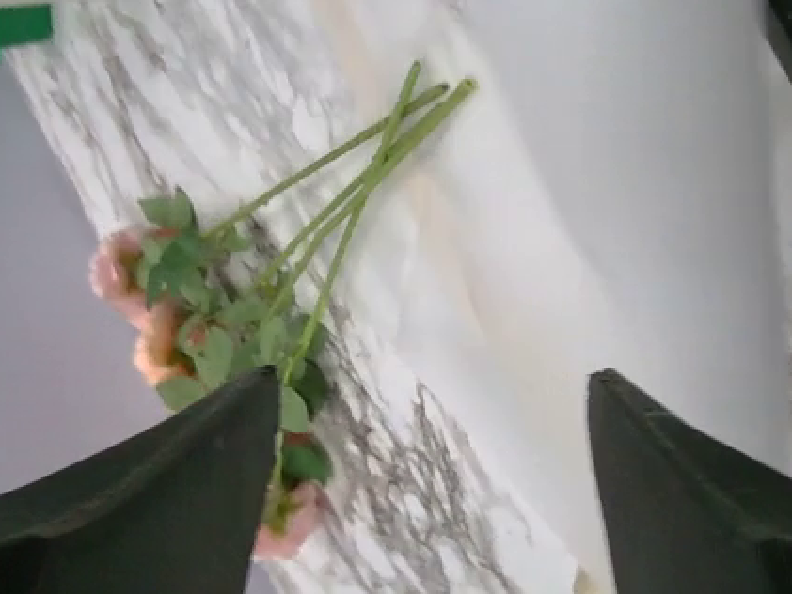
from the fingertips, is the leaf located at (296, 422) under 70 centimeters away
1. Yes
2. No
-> 1. Yes
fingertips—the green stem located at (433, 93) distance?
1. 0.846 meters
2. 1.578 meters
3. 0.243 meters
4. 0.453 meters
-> 3. 0.243 meters
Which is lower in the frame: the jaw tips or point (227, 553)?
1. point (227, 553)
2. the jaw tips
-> 1. point (227, 553)
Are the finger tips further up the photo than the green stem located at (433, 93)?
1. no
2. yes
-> 1. no
